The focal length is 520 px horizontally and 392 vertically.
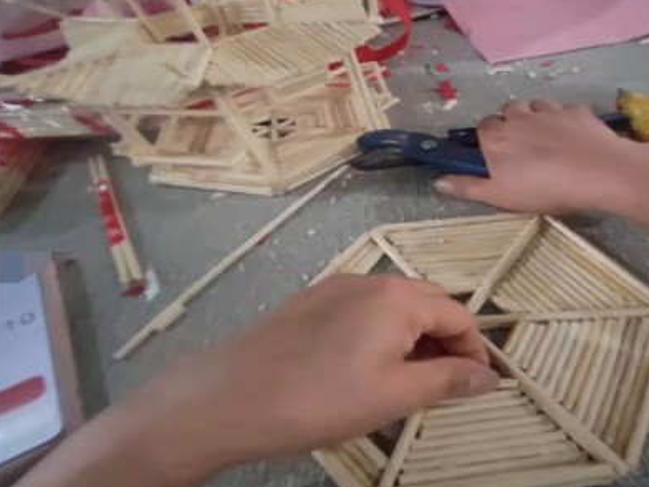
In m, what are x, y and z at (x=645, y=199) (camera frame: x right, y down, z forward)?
(0.140, -0.025, 0.201)

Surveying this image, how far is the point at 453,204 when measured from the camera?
0.317 m

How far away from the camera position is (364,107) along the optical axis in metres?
0.366

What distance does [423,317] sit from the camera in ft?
0.605

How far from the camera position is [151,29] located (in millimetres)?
386

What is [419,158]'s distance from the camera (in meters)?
0.334

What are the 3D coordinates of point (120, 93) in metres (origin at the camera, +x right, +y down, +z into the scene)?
(-0.107, -0.112, 0.325)

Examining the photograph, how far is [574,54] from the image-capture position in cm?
42.4

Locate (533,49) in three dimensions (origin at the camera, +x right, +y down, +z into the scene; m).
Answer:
(0.195, -0.248, 0.447)

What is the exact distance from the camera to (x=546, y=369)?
0.212 metres

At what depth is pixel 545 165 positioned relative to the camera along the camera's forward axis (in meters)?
0.241

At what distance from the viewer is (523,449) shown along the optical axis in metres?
0.194

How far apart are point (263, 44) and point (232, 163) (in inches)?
3.78
